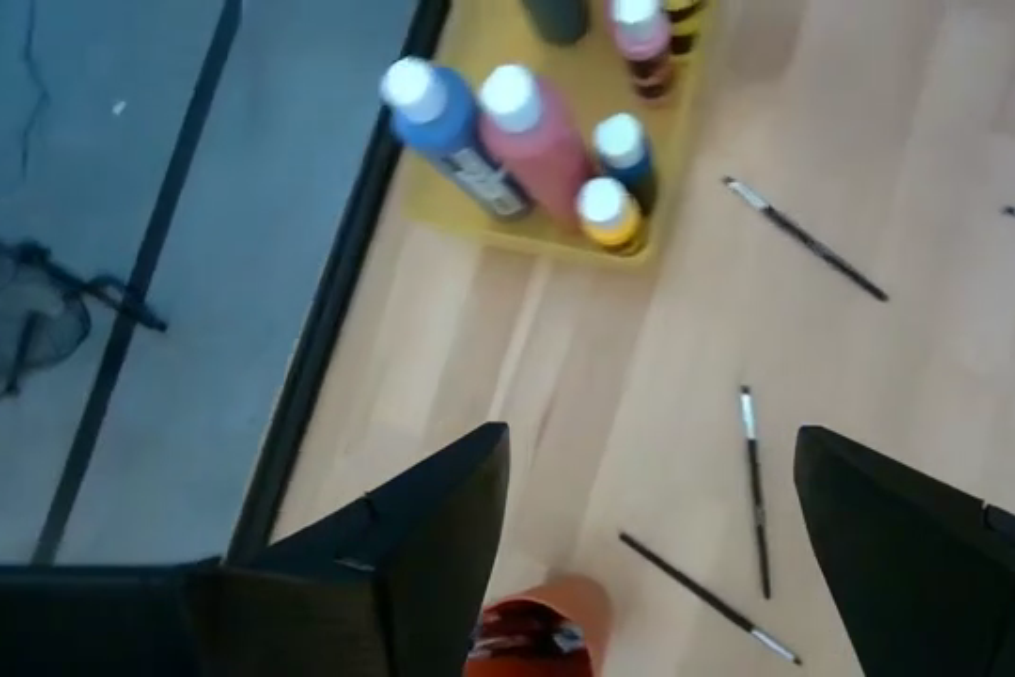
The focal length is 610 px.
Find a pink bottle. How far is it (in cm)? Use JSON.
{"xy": [527, 125], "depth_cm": 32.2}
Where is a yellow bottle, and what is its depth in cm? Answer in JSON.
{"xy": [611, 224], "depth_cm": 36.5}
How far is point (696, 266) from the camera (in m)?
0.442
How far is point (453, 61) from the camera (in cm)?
50.9
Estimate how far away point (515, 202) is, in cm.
44.5
